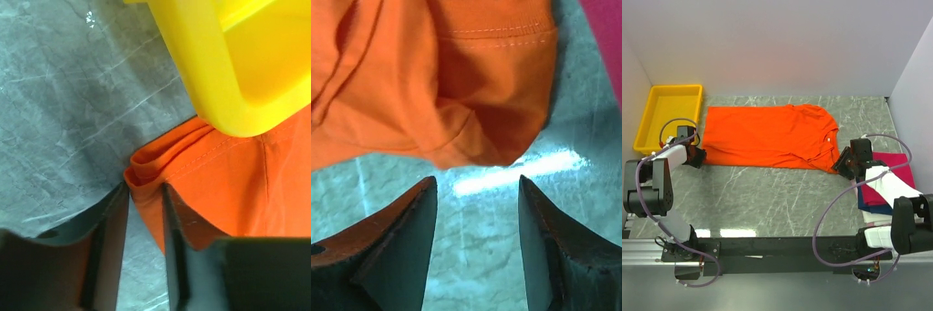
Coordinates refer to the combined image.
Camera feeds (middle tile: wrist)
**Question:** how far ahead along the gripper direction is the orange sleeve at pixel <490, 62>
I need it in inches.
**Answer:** 1.9

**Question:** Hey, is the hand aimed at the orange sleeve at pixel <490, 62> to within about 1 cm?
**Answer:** No.

